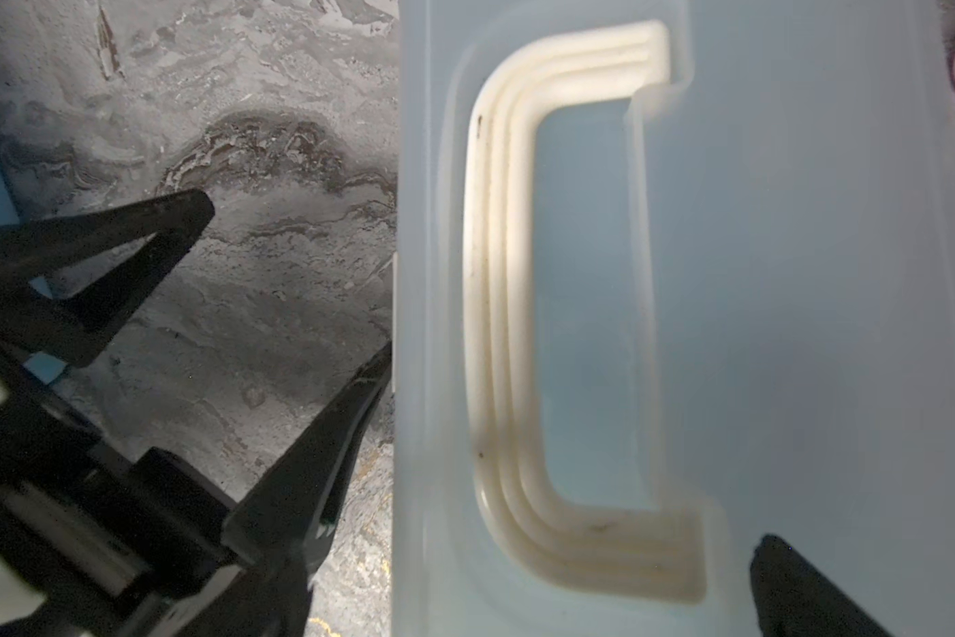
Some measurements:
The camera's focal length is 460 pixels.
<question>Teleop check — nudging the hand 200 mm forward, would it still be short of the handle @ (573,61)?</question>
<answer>No</answer>
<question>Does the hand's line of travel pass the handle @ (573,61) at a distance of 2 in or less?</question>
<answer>No</answer>
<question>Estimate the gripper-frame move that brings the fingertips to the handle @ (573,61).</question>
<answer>Right 9 mm, up 88 mm and forward 78 mm</answer>
